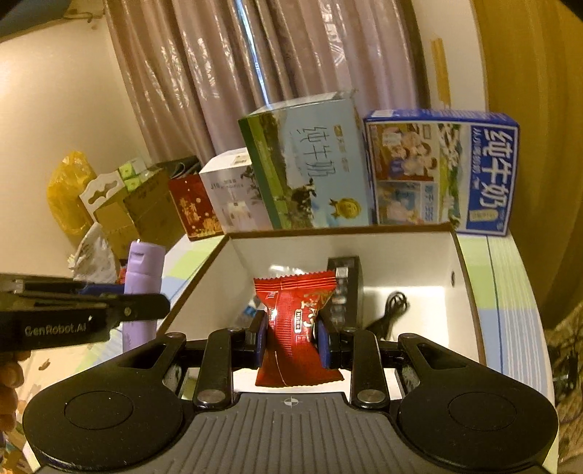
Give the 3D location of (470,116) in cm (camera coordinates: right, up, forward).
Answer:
(29.3, 22.1, 33.4)

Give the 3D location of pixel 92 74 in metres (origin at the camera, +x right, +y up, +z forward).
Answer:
(-1.373, 1.224, 1.199)

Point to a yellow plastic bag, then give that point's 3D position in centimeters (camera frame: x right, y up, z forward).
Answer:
(68,193), at (-122.8, 32.3, 110.7)

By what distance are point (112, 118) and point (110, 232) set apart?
0.990 metres

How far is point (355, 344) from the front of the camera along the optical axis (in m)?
0.084

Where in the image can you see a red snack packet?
(294,328)

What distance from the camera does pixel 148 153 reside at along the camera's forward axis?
1.710m

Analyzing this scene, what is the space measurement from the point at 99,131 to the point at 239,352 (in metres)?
2.010

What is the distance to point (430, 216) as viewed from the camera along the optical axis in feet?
1.533

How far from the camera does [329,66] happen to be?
106.1cm

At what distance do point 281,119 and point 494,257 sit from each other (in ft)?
1.442

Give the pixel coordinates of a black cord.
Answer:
(391,314)

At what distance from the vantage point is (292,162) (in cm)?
45.9

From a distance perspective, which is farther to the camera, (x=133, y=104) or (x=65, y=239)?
(x=133, y=104)

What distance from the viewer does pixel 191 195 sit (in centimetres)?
59.7

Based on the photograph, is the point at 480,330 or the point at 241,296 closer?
the point at 480,330

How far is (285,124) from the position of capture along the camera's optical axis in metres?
0.416

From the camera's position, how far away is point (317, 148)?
0.428 metres

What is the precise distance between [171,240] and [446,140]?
51.55 inches

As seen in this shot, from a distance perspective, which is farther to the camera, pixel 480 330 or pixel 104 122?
pixel 104 122
